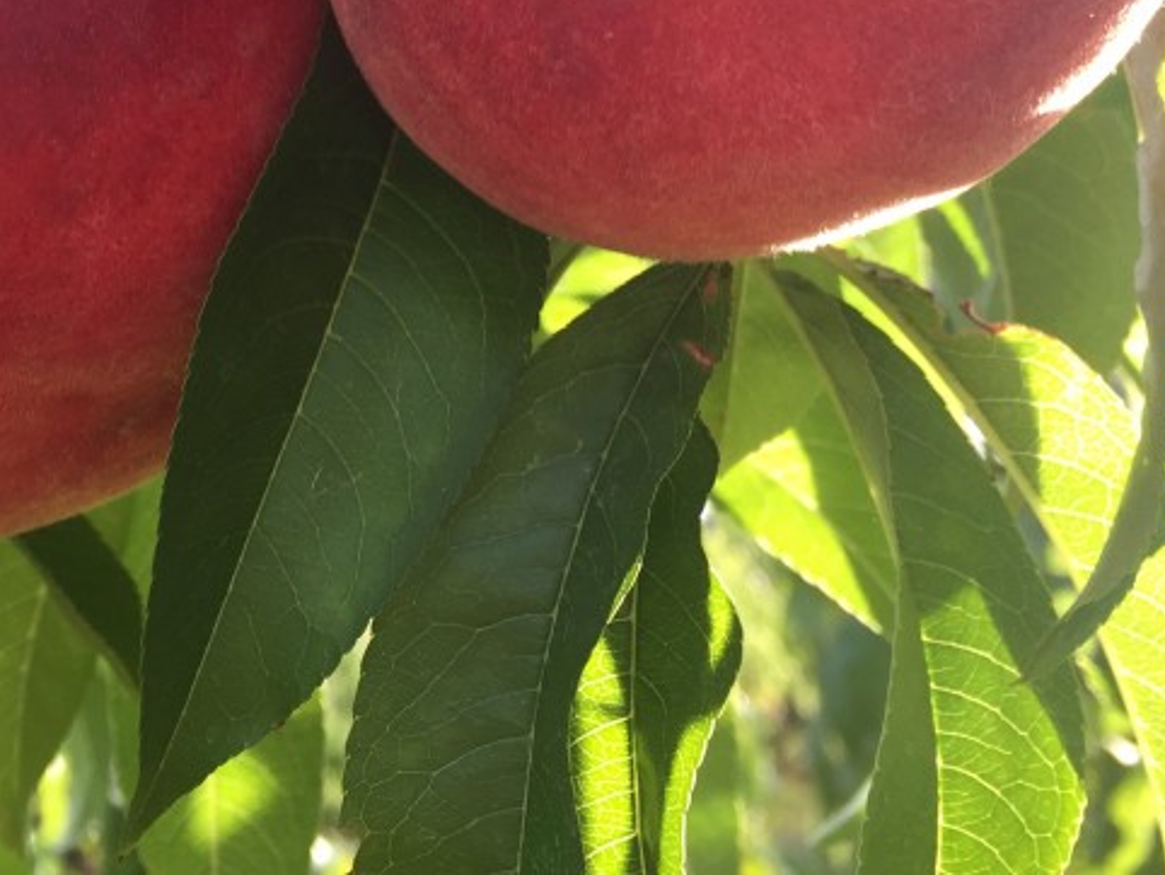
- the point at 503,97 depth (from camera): 28.9 centimetres
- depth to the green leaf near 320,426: 30.4 centimetres
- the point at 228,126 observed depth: 31.4 centimetres
